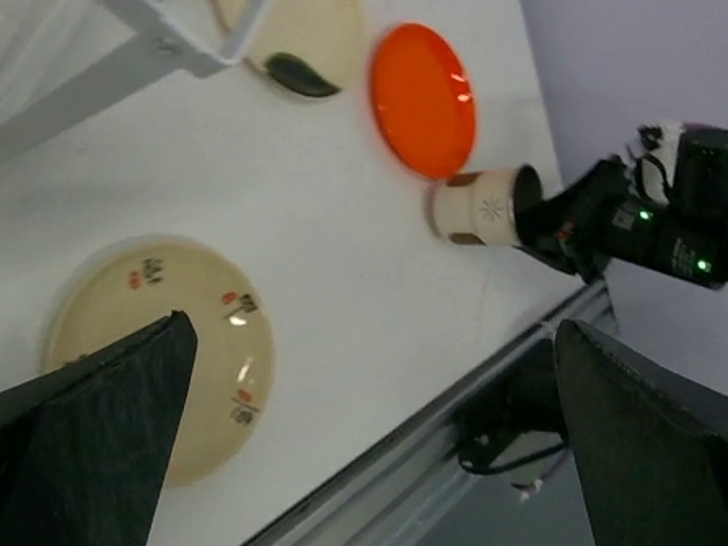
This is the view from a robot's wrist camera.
Input: What's the z-distance of the orange plate near x=424, y=98 from the camera? Use millimetres. A rough figure will do. Leave out the unit.
Output: 627
Input: Give me the range from the camera to point x=95, y=36. Use millimetres. A rough figure will do. Leave out the unit.
Output: 403
Input: What's the distance to point x=634, y=284 from the camera position? Use millimetres. A rough figure will do. Leave out the unit.
Output: 869
Input: Estimate the distance between the camera and point x=103, y=320. Use millimetres. A rough figure will do. Leave out the unit.
Output: 390
Input: Who's farther from the camera here, point x=575, y=369 or point x=624, y=201?
Output: point x=624, y=201
Input: Give me the range from the camera to point x=61, y=422. Use millimetres. A rough figure will do. Leave out the unit.
Output: 96
Input: I need the actual distance from the orange plate near x=424, y=98 to point x=575, y=369, not the on-screen one. Use millimetres. A rough figure will do. Leave out the unit.
Output: 530
